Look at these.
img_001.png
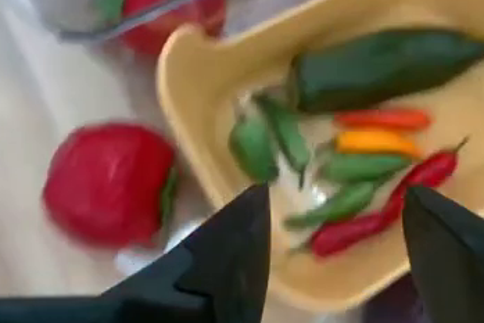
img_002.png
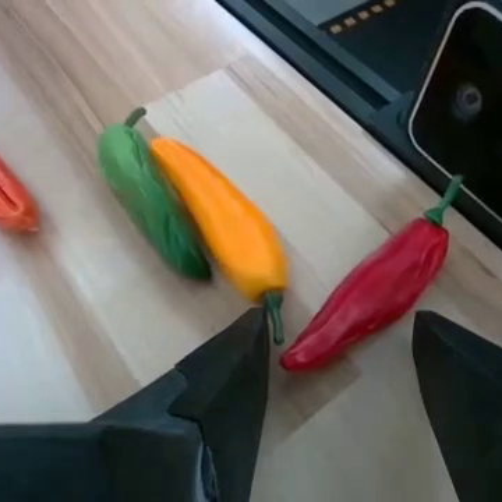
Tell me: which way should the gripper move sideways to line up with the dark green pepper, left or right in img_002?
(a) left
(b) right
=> (a)
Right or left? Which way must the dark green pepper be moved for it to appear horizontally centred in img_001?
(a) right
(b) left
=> (b)
